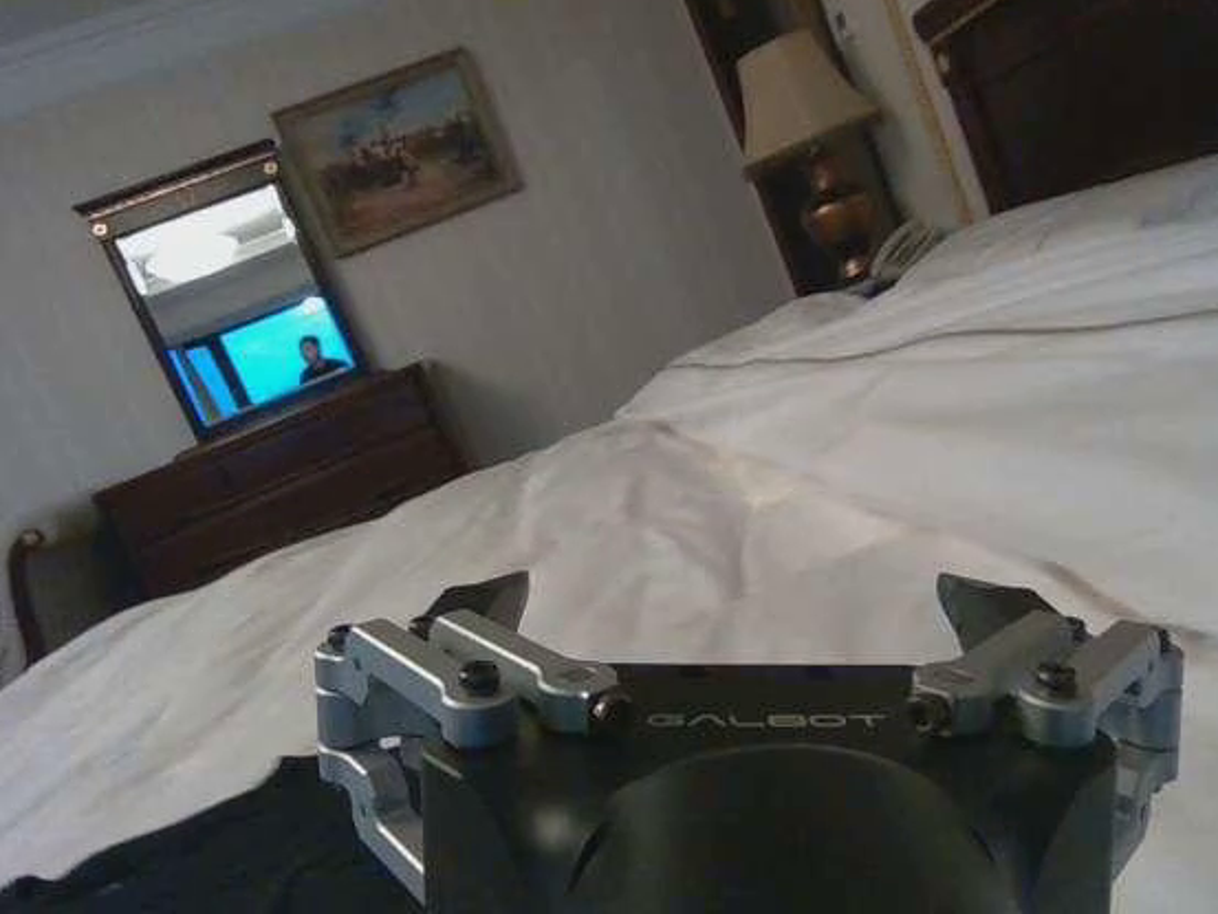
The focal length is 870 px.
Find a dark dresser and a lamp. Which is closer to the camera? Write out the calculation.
Dark dresser: pixel (324, 468), depth ≈ 300.1 cm
Lamp: pixel (800, 104), depth ≈ 235.1 cm
Compare the depths: 235.1 < 300.1
Closer to the camera: lamp
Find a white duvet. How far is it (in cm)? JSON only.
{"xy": [1137, 412], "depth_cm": 40.9}
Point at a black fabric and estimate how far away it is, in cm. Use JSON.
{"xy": [276, 849], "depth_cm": 50.5}
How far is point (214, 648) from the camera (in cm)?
98.3
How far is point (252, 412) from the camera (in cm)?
337.8
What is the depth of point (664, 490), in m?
0.933
